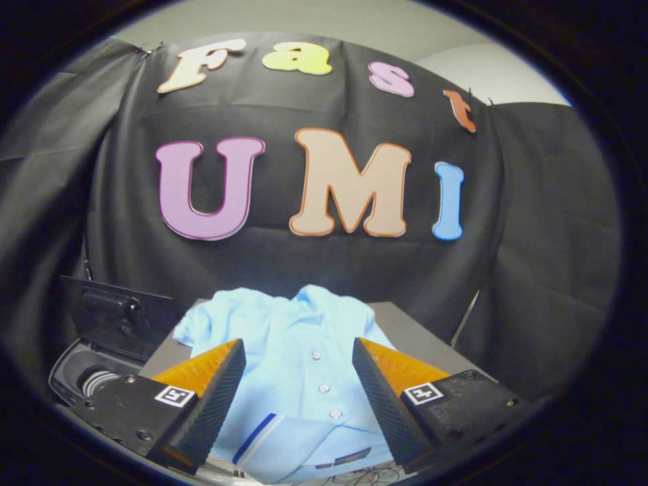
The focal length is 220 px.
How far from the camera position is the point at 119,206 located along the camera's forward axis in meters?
0.432

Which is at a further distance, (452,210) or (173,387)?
(452,210)

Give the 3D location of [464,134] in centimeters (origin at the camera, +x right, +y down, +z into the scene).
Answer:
(56.4, -49.0, 63.4)

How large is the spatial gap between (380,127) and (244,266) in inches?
23.23

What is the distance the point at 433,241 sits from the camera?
0.649 metres

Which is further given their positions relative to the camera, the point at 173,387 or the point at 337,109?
the point at 337,109

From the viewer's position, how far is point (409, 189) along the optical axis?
0.592 m

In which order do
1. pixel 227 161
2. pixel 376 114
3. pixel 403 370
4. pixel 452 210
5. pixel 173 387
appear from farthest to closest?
pixel 452 210 > pixel 376 114 > pixel 227 161 > pixel 403 370 > pixel 173 387

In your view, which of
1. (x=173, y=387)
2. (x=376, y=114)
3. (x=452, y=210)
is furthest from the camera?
(x=452, y=210)

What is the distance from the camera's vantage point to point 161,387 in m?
0.054

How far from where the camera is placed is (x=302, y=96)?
48.5cm

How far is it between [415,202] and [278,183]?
1.286ft

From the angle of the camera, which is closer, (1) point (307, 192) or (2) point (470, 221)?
(1) point (307, 192)

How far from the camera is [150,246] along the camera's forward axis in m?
0.486

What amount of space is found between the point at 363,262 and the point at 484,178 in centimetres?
65.8

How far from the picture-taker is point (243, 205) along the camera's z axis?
0.507 metres

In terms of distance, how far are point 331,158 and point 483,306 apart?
0.968m

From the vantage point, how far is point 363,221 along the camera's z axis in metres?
0.572

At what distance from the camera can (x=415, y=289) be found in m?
0.666

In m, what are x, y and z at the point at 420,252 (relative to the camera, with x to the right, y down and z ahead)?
(0.300, 0.030, 0.643)

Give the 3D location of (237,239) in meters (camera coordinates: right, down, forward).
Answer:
(-0.218, -0.010, 0.528)

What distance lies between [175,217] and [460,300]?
3.381 ft

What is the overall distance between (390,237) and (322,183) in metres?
0.256
